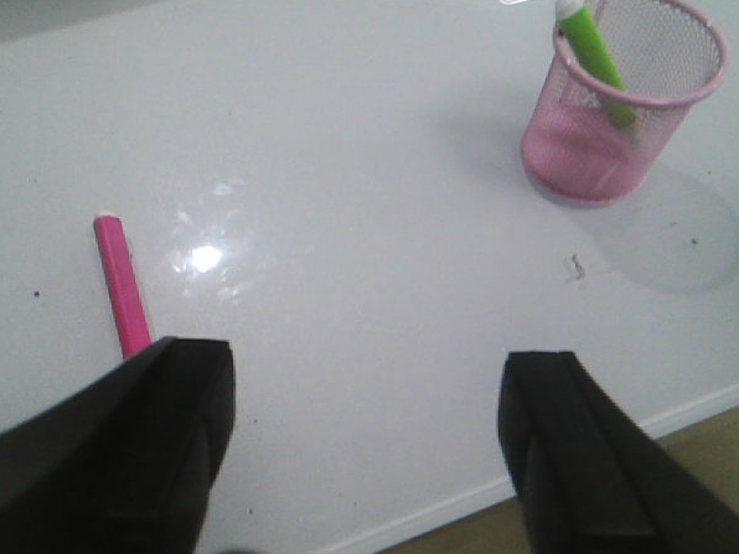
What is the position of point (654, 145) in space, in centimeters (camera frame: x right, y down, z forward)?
(15.3, -7.1, 32.5)

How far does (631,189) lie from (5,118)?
1.363 ft

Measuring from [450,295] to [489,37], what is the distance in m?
0.21

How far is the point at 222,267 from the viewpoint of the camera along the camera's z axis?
0.36 meters

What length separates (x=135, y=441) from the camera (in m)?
0.09

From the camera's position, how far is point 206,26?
45.4 cm

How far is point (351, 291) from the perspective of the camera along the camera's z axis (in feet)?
1.17

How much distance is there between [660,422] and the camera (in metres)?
0.32

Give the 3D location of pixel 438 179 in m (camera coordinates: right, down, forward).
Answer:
(0.045, -0.063, 0.390)

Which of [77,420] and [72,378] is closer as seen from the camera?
[77,420]

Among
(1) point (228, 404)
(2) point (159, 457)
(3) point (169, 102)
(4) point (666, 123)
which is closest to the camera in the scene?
(2) point (159, 457)

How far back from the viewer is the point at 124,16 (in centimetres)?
45.9

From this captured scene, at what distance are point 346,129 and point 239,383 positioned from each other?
0.18 m

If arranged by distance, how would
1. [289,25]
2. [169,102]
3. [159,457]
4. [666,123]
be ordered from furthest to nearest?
[289,25]
[169,102]
[666,123]
[159,457]

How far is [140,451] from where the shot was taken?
0.279ft

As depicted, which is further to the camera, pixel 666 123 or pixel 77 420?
pixel 666 123

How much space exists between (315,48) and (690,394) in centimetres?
33.2

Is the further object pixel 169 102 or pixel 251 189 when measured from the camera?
pixel 169 102

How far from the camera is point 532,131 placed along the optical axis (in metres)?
0.37

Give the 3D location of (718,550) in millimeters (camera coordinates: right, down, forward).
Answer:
(38, 30, 68)

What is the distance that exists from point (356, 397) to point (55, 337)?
17.1cm

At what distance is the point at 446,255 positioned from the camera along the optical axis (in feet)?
1.20
